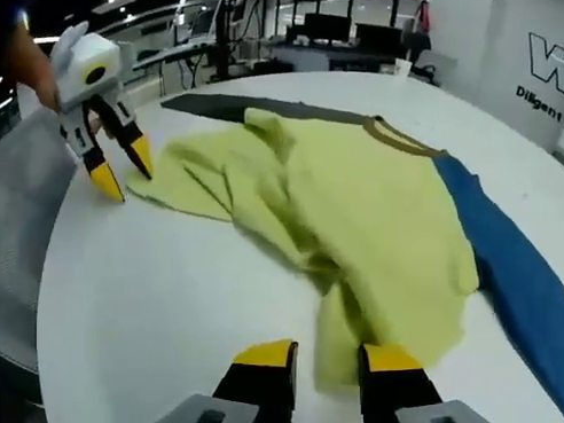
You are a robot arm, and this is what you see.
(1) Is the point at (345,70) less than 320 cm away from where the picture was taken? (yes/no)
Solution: Yes.
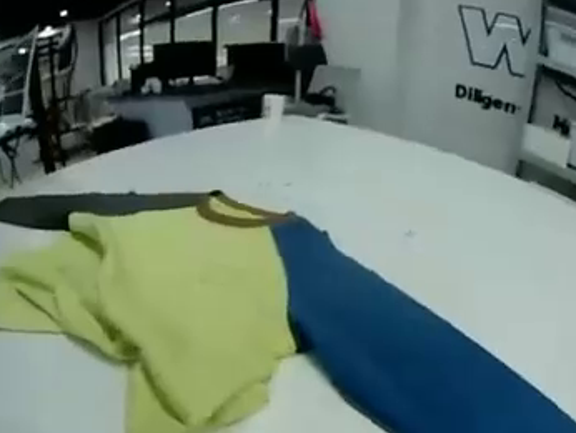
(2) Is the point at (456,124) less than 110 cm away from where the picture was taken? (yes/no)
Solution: No.
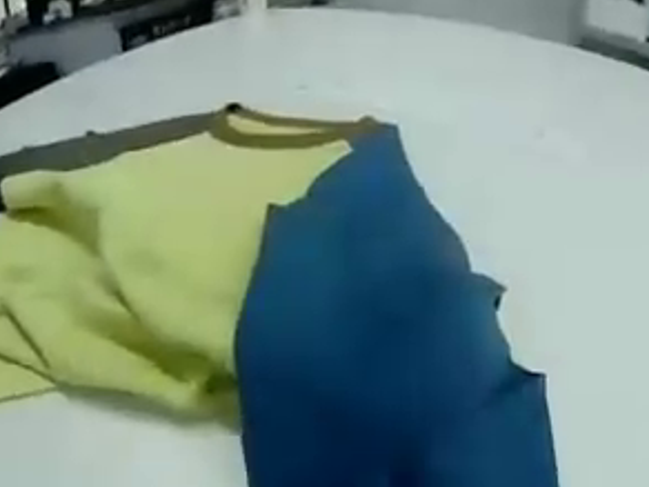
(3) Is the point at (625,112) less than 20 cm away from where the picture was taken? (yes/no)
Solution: No.
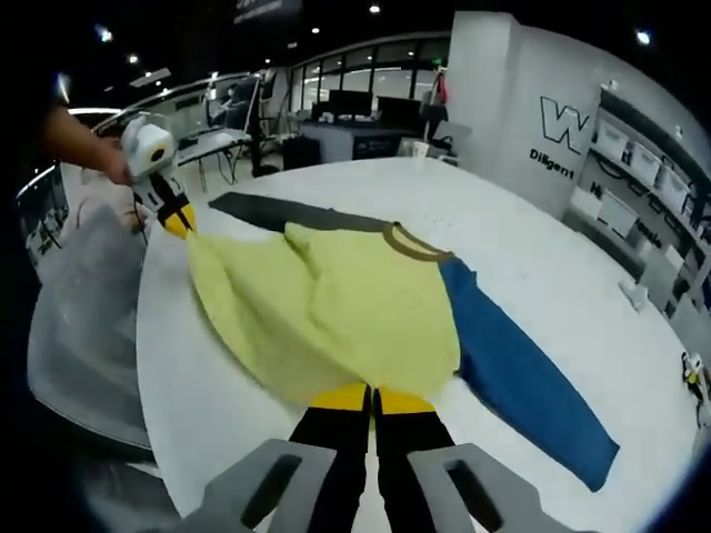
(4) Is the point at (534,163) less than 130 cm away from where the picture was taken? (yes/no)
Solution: No.
